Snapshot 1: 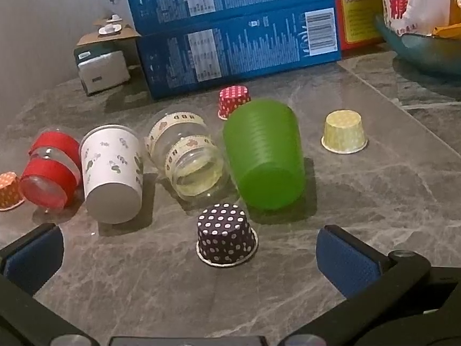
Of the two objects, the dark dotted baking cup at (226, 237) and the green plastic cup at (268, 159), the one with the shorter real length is the dark dotted baking cup.
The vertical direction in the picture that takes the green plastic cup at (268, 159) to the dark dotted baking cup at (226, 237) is down.
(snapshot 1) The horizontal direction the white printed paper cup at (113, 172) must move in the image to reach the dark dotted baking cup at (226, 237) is right.
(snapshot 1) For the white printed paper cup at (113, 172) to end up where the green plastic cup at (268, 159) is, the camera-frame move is 0.132 m right, 0.014 m up and 0.038 m back.
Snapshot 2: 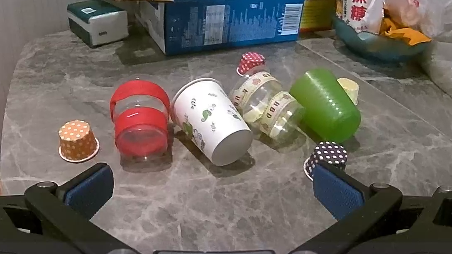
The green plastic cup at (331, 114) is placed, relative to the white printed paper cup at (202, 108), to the right in this shot.
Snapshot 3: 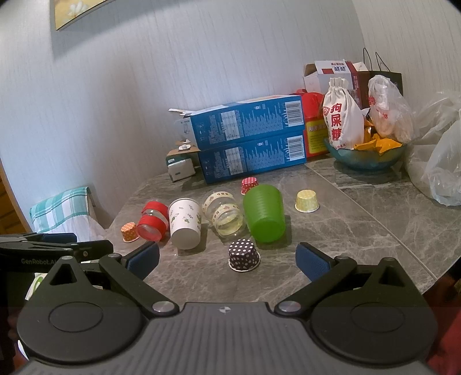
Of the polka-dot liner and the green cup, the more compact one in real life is the polka-dot liner.
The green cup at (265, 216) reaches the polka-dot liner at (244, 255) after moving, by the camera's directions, 0.035 m left, 0.053 m down and 0.029 m back.
